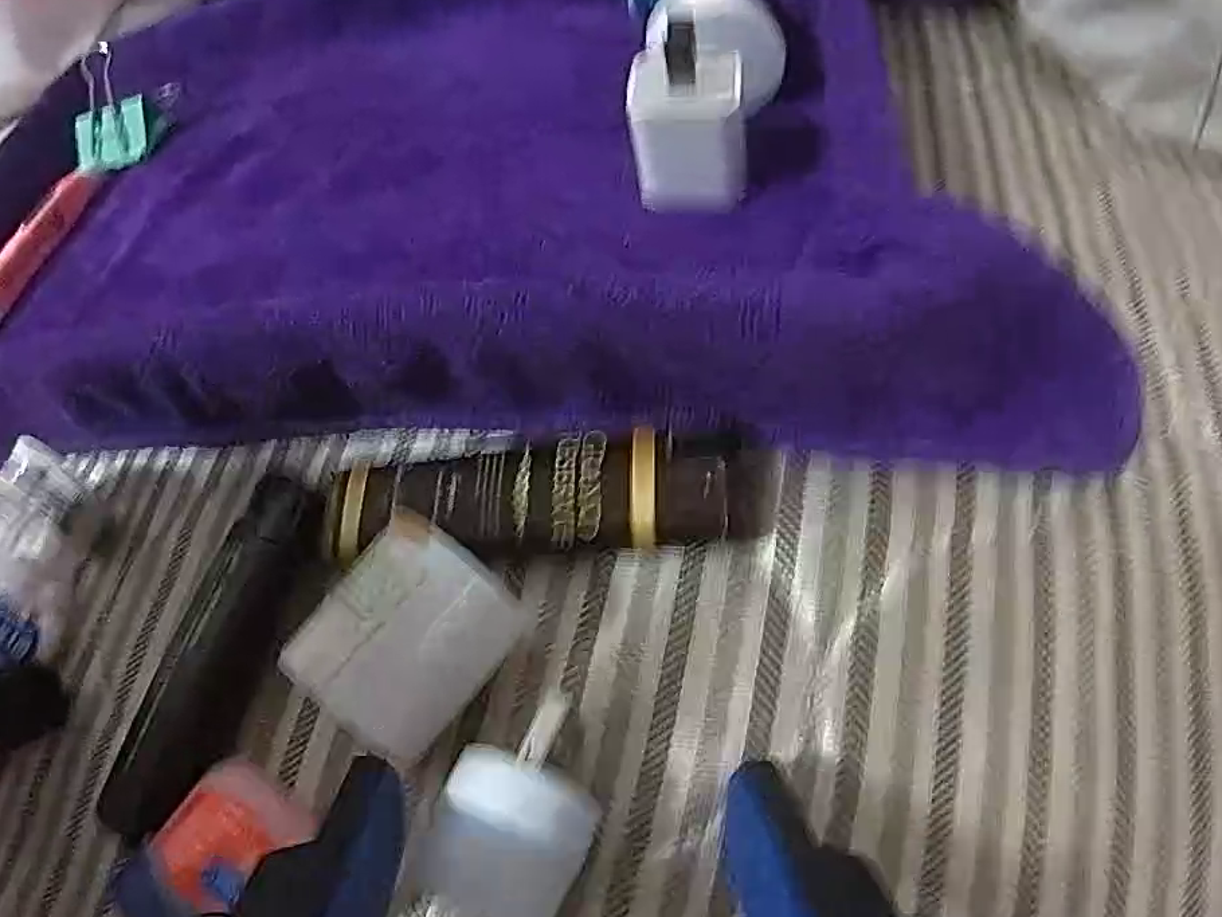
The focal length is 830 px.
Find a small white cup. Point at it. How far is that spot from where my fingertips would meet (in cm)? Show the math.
Where the fingertips would meet: pixel (570, 796), depth ≈ 12.9 cm
Small white cup: pixel (505, 831), depth ≈ 11.0 cm
Ahead = object depth − fingertip depth = 11.0 − 12.9 = -1.9 cm
Right of the fingertips ≈ -0.9 cm
Down from the fingertips ≈ 0.0 cm
Total distance = √(ahead² + right² + down²) = √((-1.9)² + (-0.9)² + 0.0²) = 2.1 cm
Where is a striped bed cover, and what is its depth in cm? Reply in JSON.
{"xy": [1151, 596], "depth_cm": 12.3}
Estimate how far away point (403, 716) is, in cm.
12.1
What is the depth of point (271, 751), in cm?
14.5
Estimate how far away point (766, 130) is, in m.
0.193
